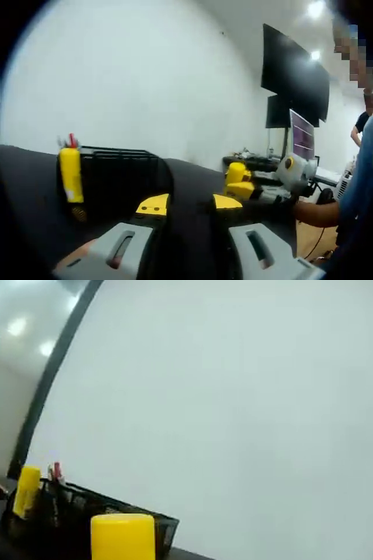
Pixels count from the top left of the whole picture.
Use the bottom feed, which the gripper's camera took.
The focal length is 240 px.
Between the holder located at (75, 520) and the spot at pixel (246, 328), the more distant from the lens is the spot at pixel (246, 328).
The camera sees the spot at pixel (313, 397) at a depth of 61.5 cm.
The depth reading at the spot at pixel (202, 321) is 83.5 cm.
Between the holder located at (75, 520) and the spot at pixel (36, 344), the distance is 94.1 cm.
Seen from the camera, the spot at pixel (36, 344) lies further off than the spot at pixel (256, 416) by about 26.2 cm.
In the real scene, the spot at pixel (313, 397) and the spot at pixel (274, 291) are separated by 45.5 cm, point to point.
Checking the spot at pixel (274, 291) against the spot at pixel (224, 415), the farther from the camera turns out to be the spot at pixel (274, 291).
